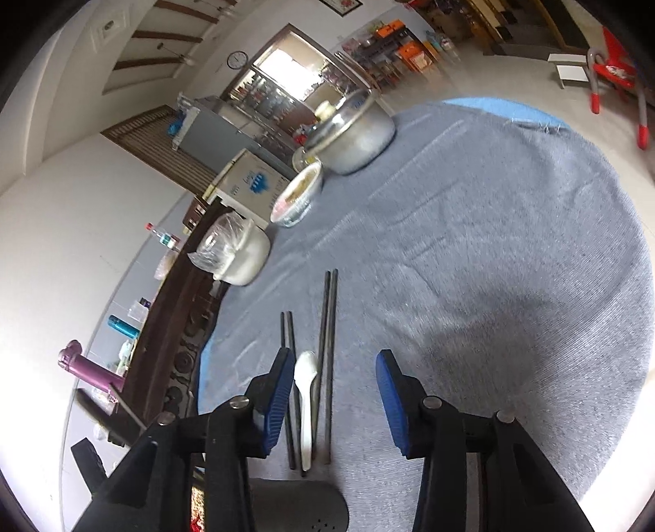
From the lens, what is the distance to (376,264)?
29.2 cm

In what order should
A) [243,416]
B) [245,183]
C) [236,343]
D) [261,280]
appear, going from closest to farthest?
[243,416] → [236,343] → [261,280] → [245,183]

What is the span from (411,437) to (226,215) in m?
0.631

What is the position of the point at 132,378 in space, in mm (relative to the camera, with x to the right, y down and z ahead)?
(-479, 217, 433)

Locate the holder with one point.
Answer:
[303, 506]

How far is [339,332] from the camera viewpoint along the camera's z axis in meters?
0.282

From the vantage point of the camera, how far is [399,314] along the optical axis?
0.232 m

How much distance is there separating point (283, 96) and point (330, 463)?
485.8cm

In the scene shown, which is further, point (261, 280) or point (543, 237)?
point (261, 280)

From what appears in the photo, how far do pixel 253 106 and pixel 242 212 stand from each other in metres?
3.213

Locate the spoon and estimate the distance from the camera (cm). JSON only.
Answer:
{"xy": [306, 393], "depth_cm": 27.0}

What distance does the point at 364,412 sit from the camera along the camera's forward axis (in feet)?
0.670

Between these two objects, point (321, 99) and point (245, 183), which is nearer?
point (245, 183)

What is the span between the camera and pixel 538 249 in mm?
149

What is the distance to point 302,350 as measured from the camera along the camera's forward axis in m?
0.316

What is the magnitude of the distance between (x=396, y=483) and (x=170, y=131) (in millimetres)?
3423

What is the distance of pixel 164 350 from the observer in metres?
0.543

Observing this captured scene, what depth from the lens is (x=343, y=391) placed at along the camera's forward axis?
0.234m

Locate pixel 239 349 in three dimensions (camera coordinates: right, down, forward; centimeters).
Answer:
(-18.4, 12.2, 46.8)
